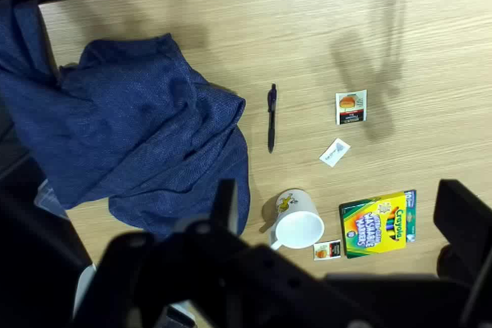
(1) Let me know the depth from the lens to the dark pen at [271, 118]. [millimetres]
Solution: 688 mm.
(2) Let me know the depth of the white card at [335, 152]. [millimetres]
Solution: 752 mm.
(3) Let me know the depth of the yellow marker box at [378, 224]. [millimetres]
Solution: 868 mm.
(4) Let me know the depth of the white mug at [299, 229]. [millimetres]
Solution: 744 mm.
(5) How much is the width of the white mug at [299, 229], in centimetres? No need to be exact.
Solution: 9 cm.
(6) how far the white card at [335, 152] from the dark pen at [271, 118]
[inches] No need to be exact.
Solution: 6 in.
